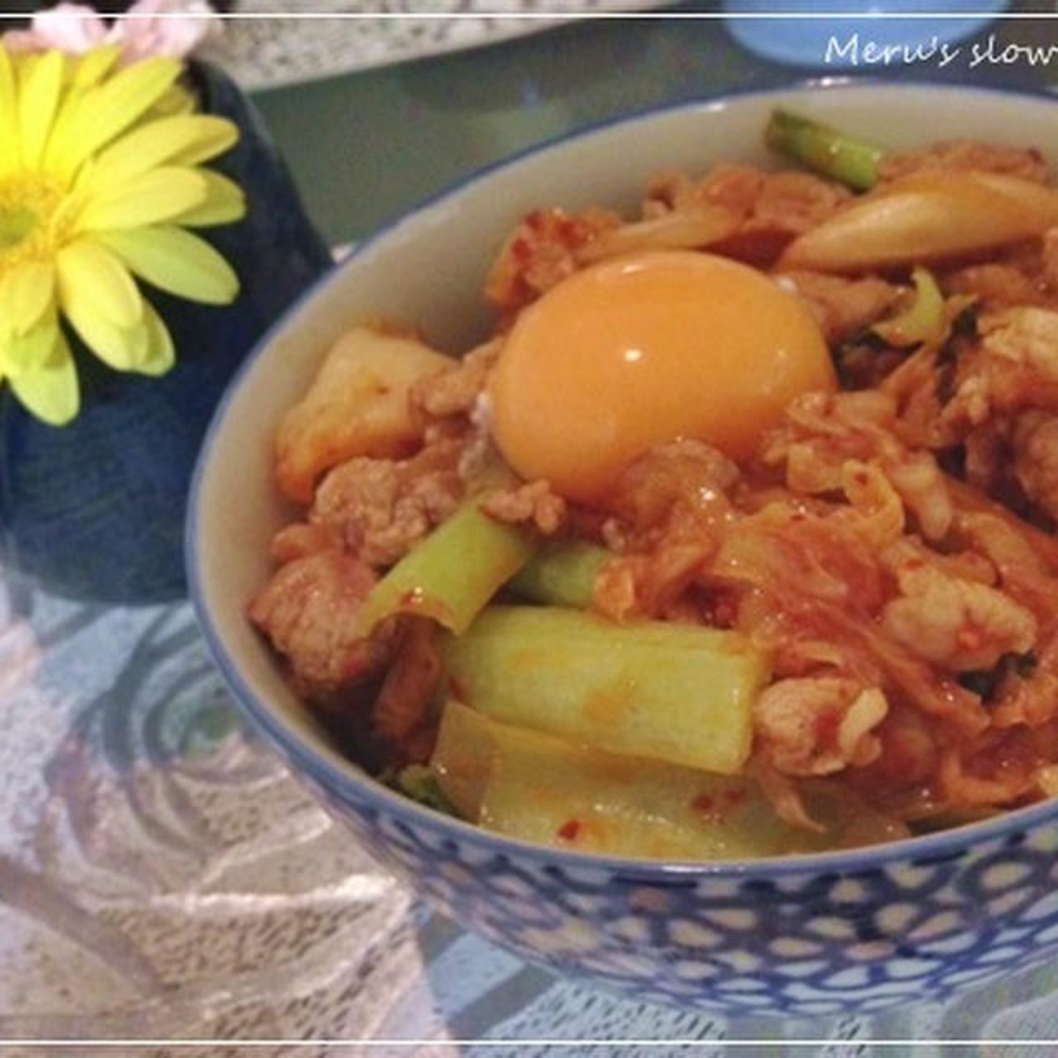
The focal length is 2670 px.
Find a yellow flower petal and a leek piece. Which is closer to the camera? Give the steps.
Yellow flower petal: pixel (161, 147), depth ≈ 37.5 cm
Leek piece: pixel (625, 800), depth ≈ 29.9 cm
Compare the depths: 29.9 < 37.5
Answer: leek piece
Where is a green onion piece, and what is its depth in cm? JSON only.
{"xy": [610, 683], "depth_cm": 29.9}
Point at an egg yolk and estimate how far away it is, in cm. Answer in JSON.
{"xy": [648, 367], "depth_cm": 31.8}
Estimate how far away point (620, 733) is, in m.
0.30
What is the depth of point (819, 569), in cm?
29.8
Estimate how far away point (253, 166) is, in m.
0.41
